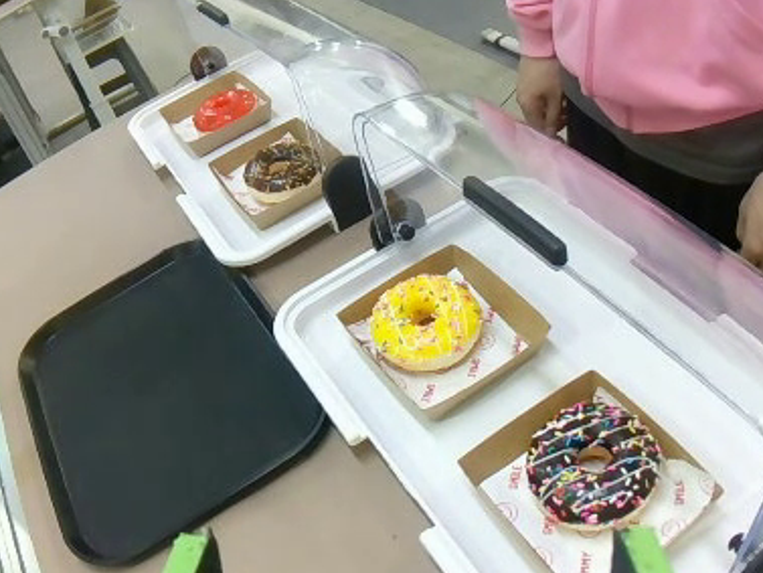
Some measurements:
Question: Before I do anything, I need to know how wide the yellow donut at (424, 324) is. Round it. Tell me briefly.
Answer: Edge to edge, the yellow donut at (424, 324) spans 9cm.

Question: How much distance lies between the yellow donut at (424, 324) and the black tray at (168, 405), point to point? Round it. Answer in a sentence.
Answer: The direct distance between the yellow donut at (424, 324) and the black tray at (168, 405) works out to 25cm.

